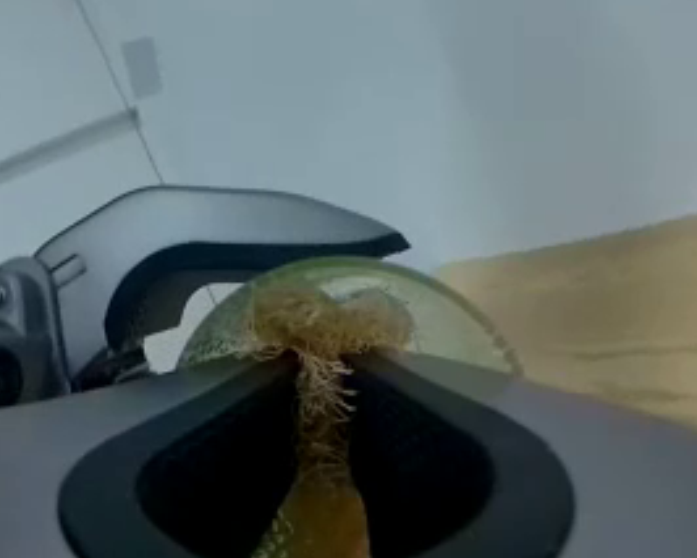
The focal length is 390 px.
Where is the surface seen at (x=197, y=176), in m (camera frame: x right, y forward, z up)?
(-0.507, 1.241, 0.326)

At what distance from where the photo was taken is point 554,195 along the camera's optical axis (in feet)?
1.63

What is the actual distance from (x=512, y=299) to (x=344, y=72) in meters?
0.43

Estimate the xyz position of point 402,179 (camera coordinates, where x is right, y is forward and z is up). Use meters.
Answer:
(0.092, 0.653, 0.164)

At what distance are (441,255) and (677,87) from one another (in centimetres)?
44.3

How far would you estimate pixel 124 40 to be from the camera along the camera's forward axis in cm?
96.5

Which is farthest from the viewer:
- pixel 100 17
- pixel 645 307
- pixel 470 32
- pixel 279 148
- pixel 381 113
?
pixel 100 17

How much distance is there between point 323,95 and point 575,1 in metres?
0.44

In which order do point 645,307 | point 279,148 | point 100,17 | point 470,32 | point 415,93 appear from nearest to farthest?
point 645,307
point 470,32
point 415,93
point 279,148
point 100,17

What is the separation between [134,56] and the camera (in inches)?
38.66

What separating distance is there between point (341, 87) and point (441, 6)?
0.23 m

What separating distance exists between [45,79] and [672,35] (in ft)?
4.86

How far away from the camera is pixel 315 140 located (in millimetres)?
733

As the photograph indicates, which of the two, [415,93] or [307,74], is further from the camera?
[307,74]

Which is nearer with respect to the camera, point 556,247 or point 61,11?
point 556,247

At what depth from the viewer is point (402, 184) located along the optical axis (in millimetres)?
660

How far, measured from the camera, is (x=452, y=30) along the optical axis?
0.43 meters

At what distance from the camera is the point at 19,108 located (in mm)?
895

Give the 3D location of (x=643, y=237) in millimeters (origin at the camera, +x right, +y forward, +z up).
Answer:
(355, 428, 30)

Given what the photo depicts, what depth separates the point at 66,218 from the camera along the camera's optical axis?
1.04 m

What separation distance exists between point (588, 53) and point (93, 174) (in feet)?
4.23

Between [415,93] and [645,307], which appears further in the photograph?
[415,93]

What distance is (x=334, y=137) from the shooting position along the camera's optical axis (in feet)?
2.29
